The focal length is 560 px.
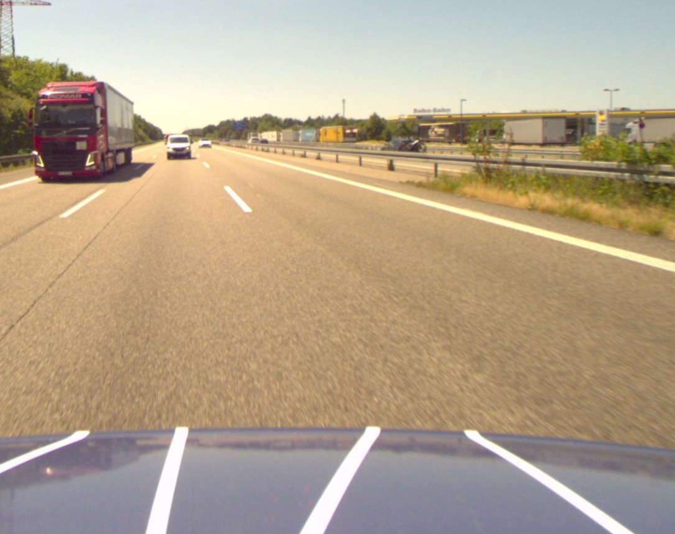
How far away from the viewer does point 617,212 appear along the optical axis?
11.2 meters

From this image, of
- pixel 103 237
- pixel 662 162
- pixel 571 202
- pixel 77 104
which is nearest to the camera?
pixel 103 237

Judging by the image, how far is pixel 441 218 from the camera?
451 inches

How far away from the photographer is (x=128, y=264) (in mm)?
7231

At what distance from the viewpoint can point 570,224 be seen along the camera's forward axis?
10642 mm

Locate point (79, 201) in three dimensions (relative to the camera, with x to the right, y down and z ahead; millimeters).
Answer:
(-6800, -1551, 13765)

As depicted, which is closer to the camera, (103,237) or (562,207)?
(103,237)

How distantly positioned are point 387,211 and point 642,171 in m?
4.28

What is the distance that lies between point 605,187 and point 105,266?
30.4 feet

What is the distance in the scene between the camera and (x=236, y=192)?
52.7 ft

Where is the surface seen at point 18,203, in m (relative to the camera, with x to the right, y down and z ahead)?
(-8.34, -1.43, 13.31)

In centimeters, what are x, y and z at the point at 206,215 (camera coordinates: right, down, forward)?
(-276, -100, 1152)

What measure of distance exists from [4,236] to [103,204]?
4.52 meters

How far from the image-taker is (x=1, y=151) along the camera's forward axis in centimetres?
3054

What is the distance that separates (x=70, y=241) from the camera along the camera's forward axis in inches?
336

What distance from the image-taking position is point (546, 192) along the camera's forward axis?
1318cm

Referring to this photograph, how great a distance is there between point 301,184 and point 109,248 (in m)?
10.7

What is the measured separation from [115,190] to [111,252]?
9.68 metres

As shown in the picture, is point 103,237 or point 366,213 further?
point 366,213

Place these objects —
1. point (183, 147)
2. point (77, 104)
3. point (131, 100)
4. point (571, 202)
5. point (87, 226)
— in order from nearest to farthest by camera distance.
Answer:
1. point (87, 226)
2. point (571, 202)
3. point (77, 104)
4. point (131, 100)
5. point (183, 147)

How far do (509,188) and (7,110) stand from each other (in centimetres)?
3538

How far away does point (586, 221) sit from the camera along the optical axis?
10462 millimetres
